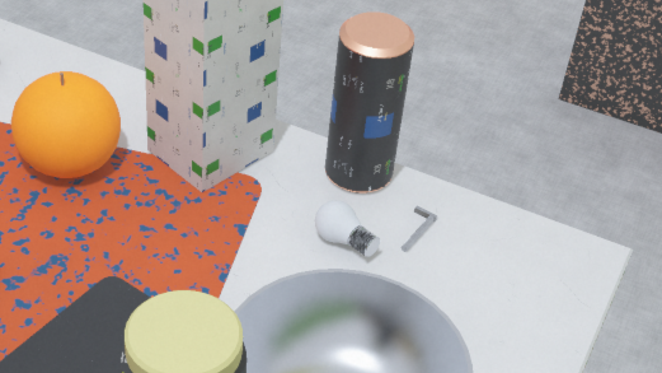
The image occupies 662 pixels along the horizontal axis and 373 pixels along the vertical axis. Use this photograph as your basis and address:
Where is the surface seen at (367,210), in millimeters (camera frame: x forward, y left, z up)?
(881, -28, -18)

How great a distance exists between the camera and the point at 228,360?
572 mm

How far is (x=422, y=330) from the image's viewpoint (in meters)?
0.75

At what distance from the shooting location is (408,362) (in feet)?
2.47

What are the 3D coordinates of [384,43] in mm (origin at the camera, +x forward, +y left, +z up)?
(810, -37, 98)

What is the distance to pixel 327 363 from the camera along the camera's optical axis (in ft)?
2.50

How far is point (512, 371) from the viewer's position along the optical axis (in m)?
0.78

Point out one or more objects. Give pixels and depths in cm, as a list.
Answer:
- can (367, 101): 83.1 cm
- bulb (344, 227): 83.2 cm
- box (212, 28): 78.4 cm

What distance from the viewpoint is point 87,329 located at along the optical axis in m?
0.76

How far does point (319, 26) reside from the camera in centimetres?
247.9

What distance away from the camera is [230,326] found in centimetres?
58.7
